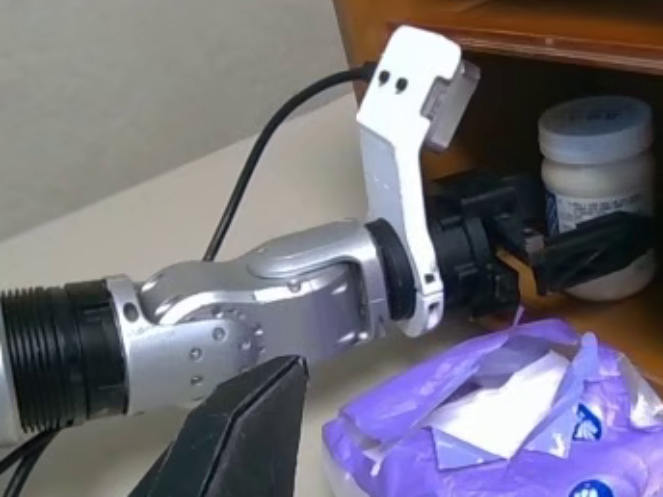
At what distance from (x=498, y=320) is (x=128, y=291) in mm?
177

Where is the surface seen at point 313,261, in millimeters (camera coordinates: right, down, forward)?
(-6, 5, 300)

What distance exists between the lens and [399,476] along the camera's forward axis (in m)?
0.240

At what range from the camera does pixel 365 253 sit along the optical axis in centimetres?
30.5

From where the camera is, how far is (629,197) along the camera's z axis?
333 millimetres

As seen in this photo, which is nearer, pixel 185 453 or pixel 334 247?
pixel 185 453

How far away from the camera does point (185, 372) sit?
0.283 metres

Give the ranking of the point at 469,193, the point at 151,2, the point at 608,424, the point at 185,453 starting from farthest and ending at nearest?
the point at 151,2 > the point at 469,193 > the point at 608,424 > the point at 185,453

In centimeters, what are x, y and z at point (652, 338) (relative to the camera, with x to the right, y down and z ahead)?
(14.2, 3.9, 32.0)

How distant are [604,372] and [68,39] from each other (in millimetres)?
727

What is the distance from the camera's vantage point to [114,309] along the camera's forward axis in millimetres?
277

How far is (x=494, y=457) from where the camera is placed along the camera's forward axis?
0.231 meters

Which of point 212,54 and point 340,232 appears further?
point 212,54

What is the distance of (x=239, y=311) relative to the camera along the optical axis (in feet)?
0.937

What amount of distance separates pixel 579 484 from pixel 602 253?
0.135 metres

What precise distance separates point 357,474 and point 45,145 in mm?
684

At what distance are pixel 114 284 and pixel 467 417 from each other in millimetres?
137

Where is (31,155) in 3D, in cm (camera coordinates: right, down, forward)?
(-31.0, -9.6, 83.3)

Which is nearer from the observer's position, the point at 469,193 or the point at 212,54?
the point at 469,193

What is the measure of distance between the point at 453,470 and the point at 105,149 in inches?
28.40

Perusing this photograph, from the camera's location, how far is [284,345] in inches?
11.70

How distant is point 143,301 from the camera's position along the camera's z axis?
11.15 inches

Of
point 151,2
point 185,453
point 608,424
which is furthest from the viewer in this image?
point 151,2
